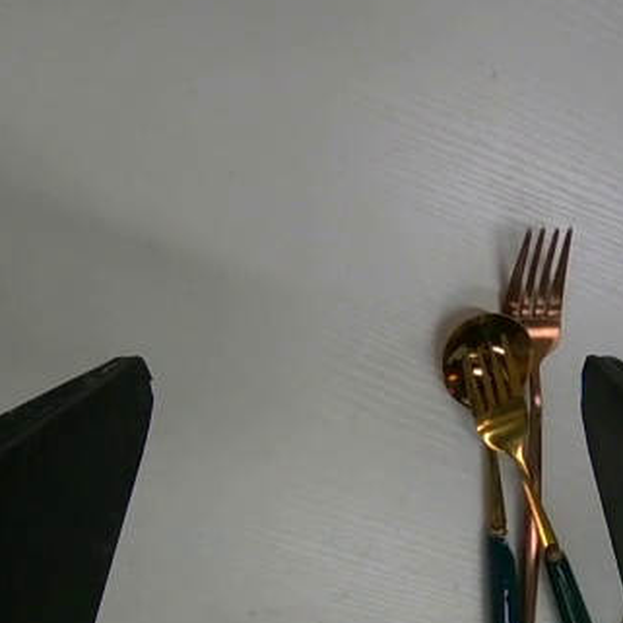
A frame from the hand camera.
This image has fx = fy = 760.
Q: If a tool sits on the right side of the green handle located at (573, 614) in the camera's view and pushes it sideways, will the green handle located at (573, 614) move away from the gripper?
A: No
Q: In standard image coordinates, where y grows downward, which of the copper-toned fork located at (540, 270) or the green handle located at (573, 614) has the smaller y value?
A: The copper-toned fork
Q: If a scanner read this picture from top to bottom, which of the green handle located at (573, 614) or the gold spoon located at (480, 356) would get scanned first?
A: The gold spoon
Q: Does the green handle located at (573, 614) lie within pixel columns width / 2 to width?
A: Yes
